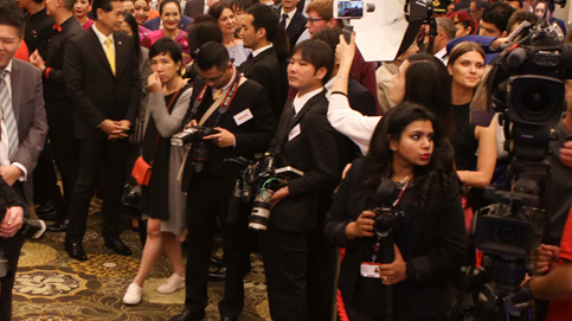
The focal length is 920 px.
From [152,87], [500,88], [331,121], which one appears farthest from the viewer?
[152,87]

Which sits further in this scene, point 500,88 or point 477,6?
point 477,6

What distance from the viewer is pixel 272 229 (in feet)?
15.0

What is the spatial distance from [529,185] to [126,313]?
3.07 m

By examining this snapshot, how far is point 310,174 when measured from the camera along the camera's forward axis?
4.46 meters

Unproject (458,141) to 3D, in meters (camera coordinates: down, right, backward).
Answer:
(-0.09, 0.80, -4.55)

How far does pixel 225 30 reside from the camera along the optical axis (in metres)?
6.74

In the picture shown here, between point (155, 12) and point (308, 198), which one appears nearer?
point (308, 198)

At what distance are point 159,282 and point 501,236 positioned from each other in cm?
345

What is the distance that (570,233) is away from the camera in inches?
122

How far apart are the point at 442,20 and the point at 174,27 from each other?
201 cm

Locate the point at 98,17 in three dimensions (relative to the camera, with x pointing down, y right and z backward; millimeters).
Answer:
(-968, -1256, -6071)

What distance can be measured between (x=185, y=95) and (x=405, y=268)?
2.16 metres

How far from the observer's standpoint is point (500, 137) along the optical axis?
16.6 ft

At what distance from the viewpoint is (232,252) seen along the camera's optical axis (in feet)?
17.0

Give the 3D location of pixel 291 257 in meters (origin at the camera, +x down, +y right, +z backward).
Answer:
(0.48, 0.02, -4.61)

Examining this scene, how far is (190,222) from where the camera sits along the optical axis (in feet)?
16.8

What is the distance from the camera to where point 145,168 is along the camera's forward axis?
5.34 m

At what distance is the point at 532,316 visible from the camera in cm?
348

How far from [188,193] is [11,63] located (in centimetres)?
122

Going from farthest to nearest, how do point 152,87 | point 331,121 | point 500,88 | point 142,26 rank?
point 142,26 → point 152,87 → point 331,121 → point 500,88

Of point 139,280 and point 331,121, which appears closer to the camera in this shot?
point 331,121

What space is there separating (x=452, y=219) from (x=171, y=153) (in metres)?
2.13
